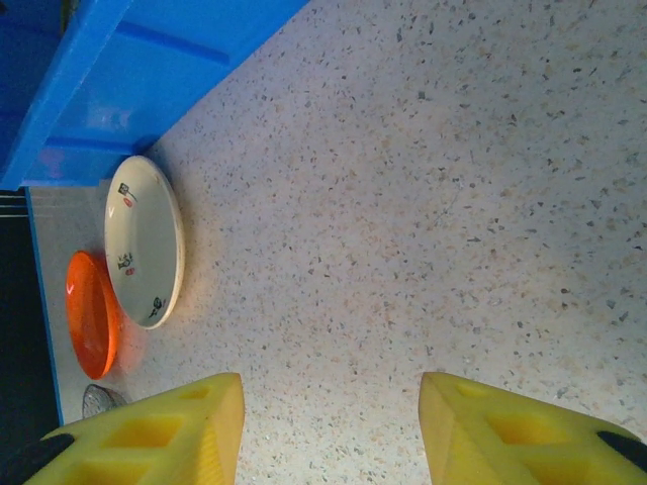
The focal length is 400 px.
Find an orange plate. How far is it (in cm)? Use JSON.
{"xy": [91, 313], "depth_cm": 48.1}
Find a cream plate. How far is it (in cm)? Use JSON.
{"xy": [145, 239], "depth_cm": 37.5}
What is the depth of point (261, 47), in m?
0.24
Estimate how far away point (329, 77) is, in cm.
21.1
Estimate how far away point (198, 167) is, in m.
0.30
